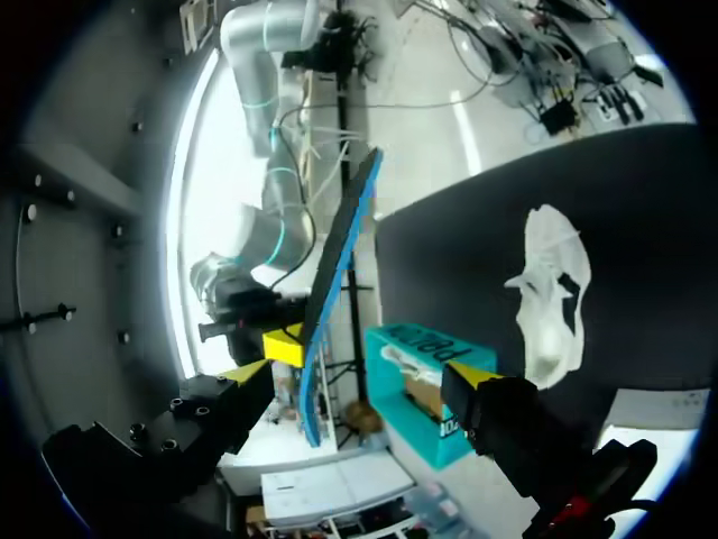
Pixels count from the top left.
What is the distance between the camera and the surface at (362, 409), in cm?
306.6
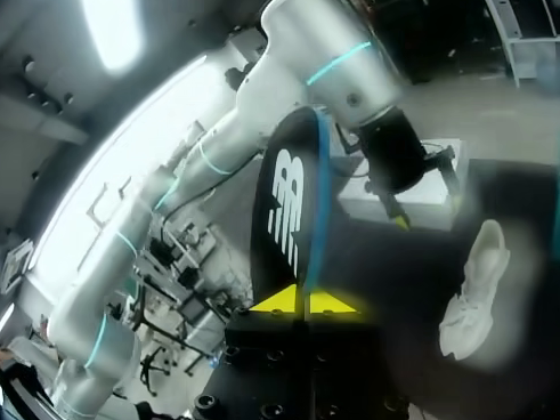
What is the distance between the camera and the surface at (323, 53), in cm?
21.6
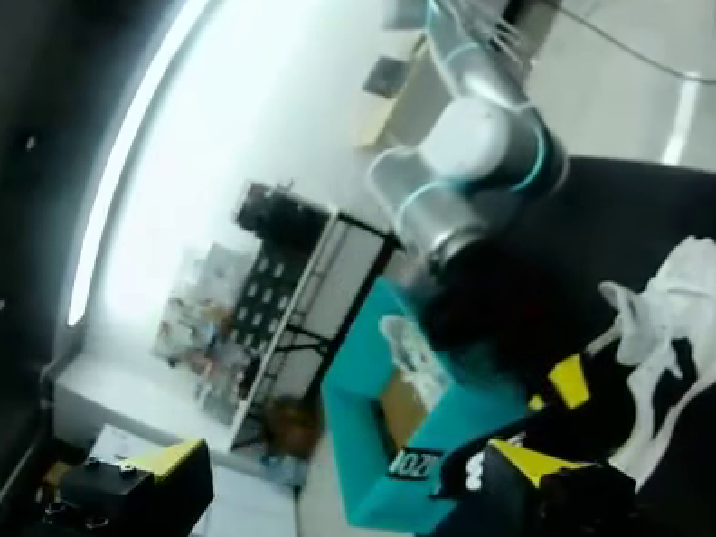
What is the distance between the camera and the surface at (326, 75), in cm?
284.4
